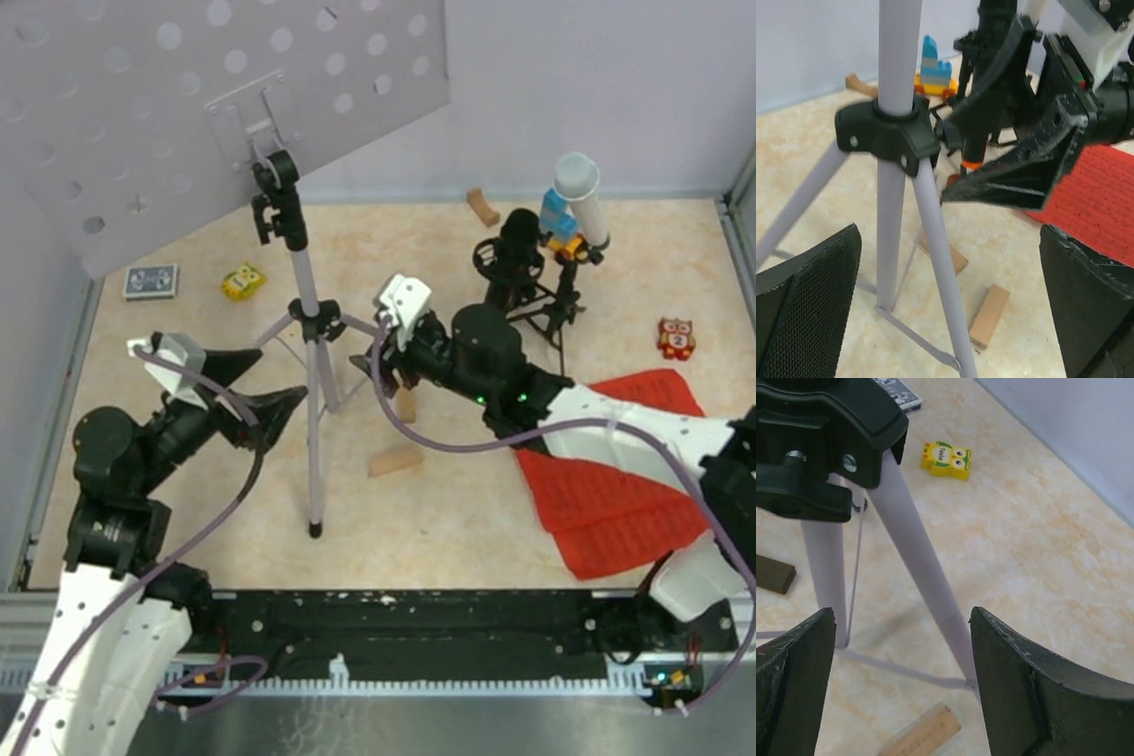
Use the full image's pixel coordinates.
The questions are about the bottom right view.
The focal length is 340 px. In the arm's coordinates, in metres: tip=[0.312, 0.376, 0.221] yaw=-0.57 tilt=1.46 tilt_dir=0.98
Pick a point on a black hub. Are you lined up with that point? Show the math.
Black hub: pixel (795, 426)
Spot straight below the gripper: (872, 711)
Error right in the picture ≈ -0.040 m
Error up in the picture ≈ 0.014 m
Picture right, in the arm's axes = (cos(yaw), sin(yaw)) = (cos(-0.57), sin(-0.57)) = (0.842, -0.540)
Picture up, in the arm's axes = (-sin(yaw), cos(yaw)) = (0.540, 0.842)
Move = error right × picture right + error up × picture up = -0.040 × (0.842, -0.540) + 0.014 × (0.540, 0.842) = (-0.026, 0.033) m
Target = tip + move = (0.312, 0.376) + (-0.026, 0.033) = (0.286, 0.409) m
Distance to move = √((-0.026)² + 0.033²) = 0.042 m
Lined up (within 0.02 m)? 0.042 ≥ 0.02, so no
